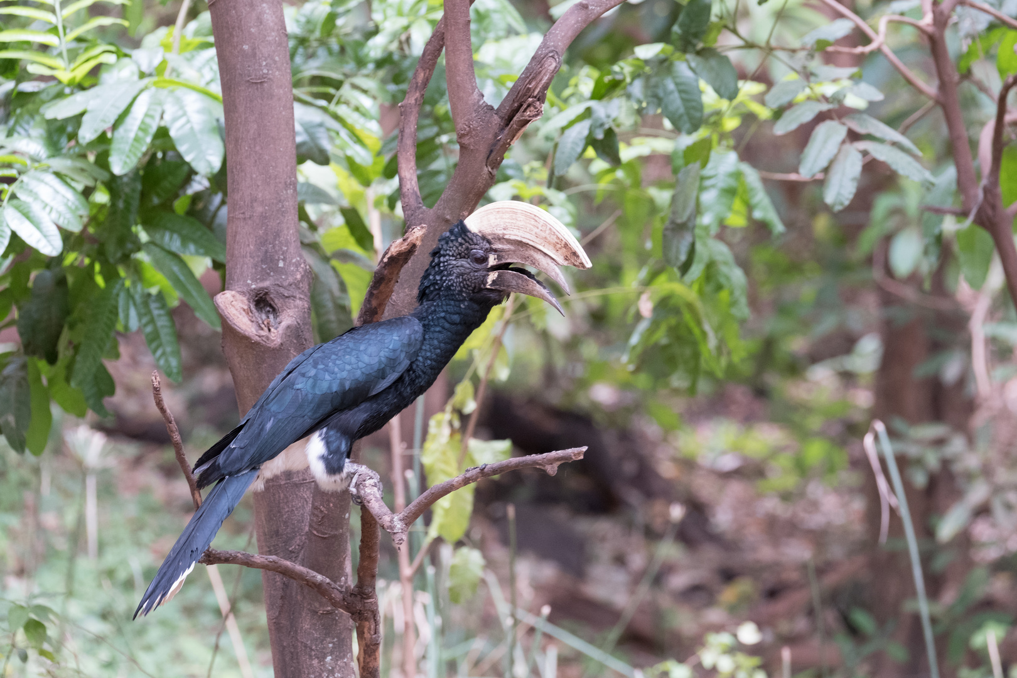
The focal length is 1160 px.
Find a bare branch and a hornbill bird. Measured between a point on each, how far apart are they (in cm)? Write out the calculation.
Bare branch: pixel (441, 490), depth: about 112.0 cm
Hornbill bird: pixel (372, 371), depth: about 131.2 cm
Offset in the image plane: about 14.1 cm
Depth offset = 131.2 - 112.0 = 19.2 cm
Distance = sqrt(offset in the image plane^2 + depth offset^2) = sqrt(14.1^2 + 19.2^2) = 23.8 cm
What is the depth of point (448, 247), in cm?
134.6
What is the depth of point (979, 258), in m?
1.784
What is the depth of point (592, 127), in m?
1.480
